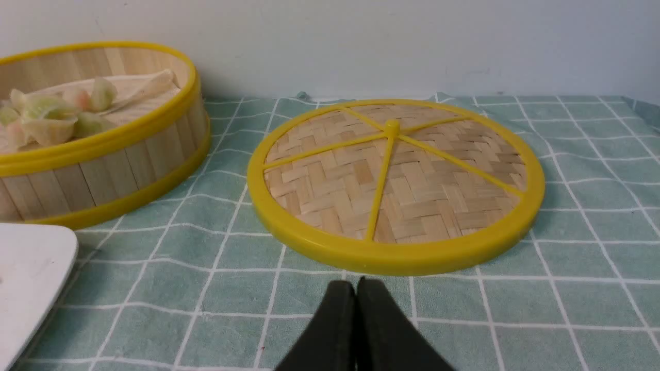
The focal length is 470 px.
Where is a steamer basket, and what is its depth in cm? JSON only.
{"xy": [102, 162], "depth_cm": 36.4}
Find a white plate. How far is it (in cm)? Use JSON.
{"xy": [31, 268], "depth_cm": 33.3}
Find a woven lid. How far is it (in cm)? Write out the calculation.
Location: (407, 191)
Opposite edges: (248, 187), (544, 187)
Size in pixels = 544 - 248 = 296 px
True size ≈ 23.9 cm
Depth = focal length · true size / size in pixels = 470 · 23.9 / 296 = 37.9 cm
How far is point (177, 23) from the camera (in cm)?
52.9
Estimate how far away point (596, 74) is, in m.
0.535
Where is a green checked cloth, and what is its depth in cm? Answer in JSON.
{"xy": [566, 308], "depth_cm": 29.8}
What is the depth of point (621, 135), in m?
0.471
